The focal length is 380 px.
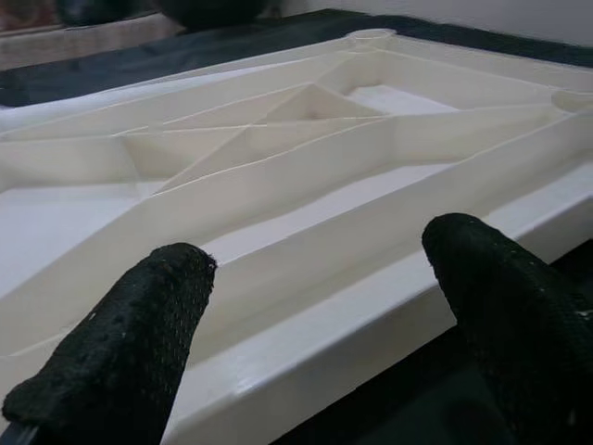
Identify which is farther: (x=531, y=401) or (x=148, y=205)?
(x=148, y=205)

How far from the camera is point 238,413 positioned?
114 millimetres

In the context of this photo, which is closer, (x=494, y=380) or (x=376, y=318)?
(x=494, y=380)

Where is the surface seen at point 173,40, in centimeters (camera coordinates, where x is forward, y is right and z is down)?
(72.1, -23.5, -34.9)

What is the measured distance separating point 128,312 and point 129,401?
1.4 cm

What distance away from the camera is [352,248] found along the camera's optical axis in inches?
5.94

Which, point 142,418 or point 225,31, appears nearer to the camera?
point 142,418

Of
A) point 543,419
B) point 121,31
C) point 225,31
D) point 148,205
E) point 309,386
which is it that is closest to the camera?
point 543,419

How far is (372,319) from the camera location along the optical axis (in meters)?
0.125

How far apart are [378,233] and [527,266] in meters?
0.085

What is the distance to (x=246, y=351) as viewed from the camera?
119 mm

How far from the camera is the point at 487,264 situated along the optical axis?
0.077 metres

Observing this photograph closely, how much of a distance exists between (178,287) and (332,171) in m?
0.154

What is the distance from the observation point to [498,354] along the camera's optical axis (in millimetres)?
74

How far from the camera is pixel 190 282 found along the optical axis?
8.7cm

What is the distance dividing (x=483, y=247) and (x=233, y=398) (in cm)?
8.0

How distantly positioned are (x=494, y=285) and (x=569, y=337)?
1.7 centimetres

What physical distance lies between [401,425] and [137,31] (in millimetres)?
1074

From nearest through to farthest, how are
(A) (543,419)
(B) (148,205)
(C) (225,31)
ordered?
1. (A) (543,419)
2. (B) (148,205)
3. (C) (225,31)

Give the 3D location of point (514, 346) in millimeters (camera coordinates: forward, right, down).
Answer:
(68, 40, 23)

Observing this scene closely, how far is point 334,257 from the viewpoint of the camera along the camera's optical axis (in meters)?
0.148

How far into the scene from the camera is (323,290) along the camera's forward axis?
0.465 ft

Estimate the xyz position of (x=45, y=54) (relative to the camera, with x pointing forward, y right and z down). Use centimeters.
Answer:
(91.0, -60.3, -40.5)
